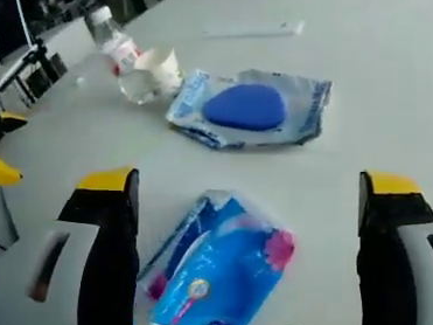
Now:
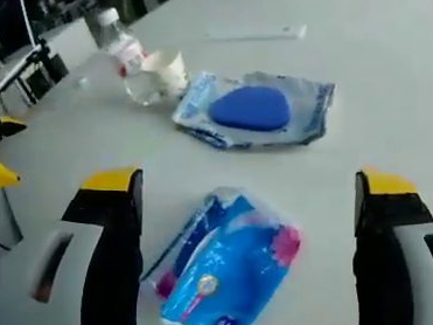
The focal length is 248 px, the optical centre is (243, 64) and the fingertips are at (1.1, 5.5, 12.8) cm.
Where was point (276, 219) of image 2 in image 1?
[268, 222]
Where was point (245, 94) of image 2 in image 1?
[240, 92]
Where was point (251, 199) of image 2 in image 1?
[242, 202]
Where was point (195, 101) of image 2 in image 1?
[189, 100]
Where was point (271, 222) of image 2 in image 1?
[263, 225]
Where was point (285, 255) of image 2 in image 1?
[278, 259]
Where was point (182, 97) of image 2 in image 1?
[176, 96]
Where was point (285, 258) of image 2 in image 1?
[278, 263]
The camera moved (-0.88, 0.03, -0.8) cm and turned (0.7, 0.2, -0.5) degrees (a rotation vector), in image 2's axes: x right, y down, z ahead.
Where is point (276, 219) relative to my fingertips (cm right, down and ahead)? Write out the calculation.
In image 1: (268, 222)
Lens distortion: too large to triangulate
Estimated depth ≈ 18.1 cm
Right of the camera ≈ 2.8 cm
Down from the camera ≈ 13.2 cm
Offset = (right, down, depth) − fingertips = (2.8, 13.2, 18.1) − (1.1, 5.5, 12.8) = (1.7, 7.7, 5.3) cm
Would the fingertips close on that exact spot? no
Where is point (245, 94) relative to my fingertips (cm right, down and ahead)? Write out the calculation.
In image 1: (240, 92)
Lens distortion: small
Corrected for the turn = (240, 92) rotated by (-0.7, -0.2, 0.5) degrees = (239, 95)
Disparity in x = 239 − 245 = -6 px, too small to triangulate
Estimated depth ≈ 35.1 cm
Right of the camera = (x − centre x) × depth / focal length = (245 − 243) × 35.1 / 248 = 0.3 cm
Down from the camera = (y − centre y) × depth / focal length = (94 − 64) × 35.1 / 248 = 4.2 cm
Offset = (right, down, depth) − fingertips = (0.3, 4.2, 35.1) − (1.1, 5.5, 12.8) = (-0.8, -1.3, 22.3) cm
Would the fingertips close on that exact spot? no
